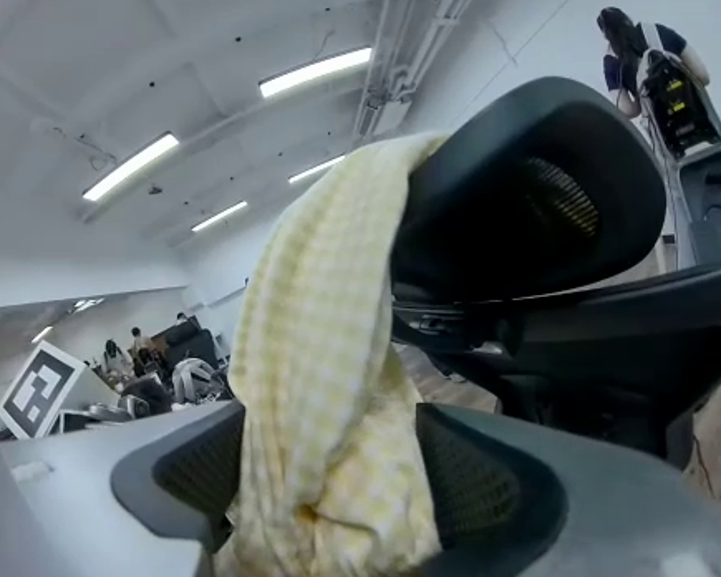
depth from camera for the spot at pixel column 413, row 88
297.8 cm
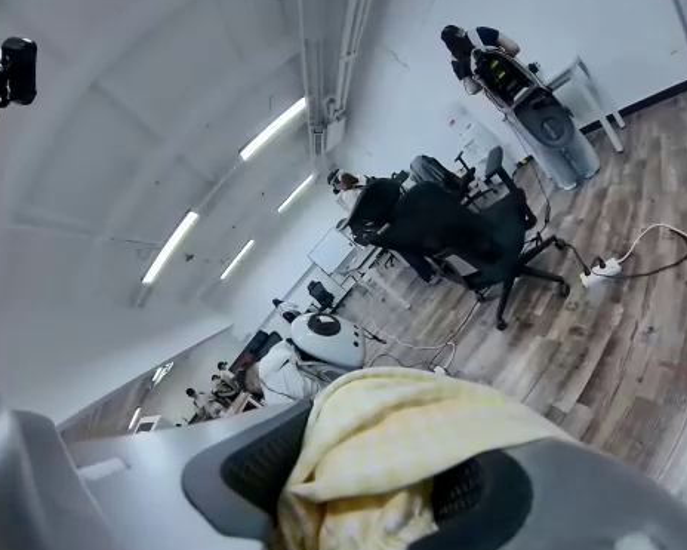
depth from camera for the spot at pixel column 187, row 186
307.5 cm
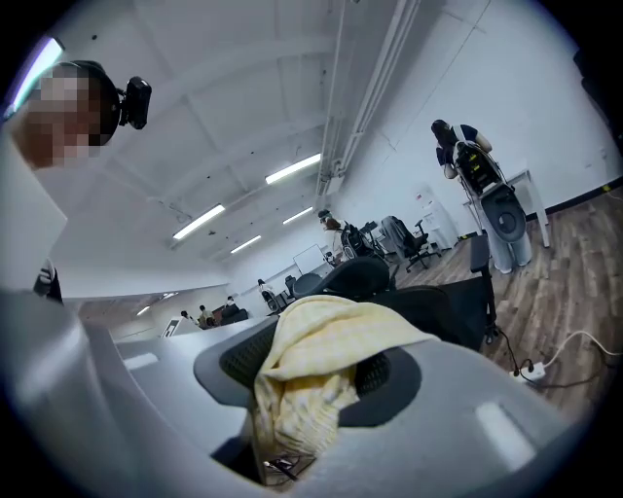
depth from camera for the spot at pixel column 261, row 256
516.4 cm
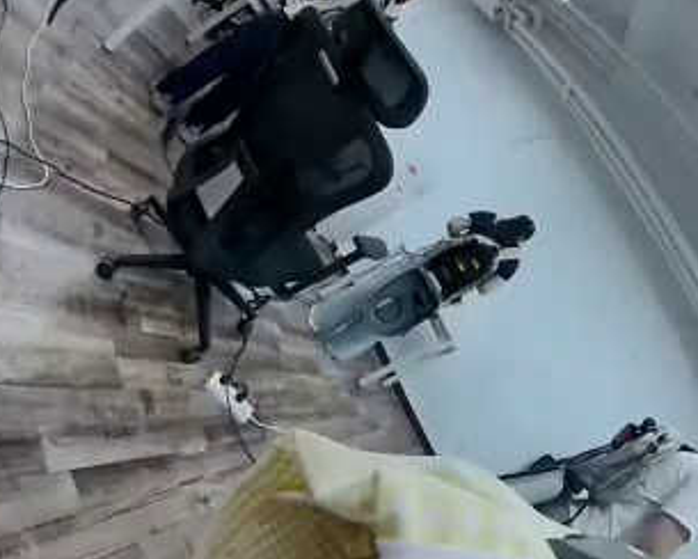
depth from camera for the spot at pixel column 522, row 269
281.0 cm
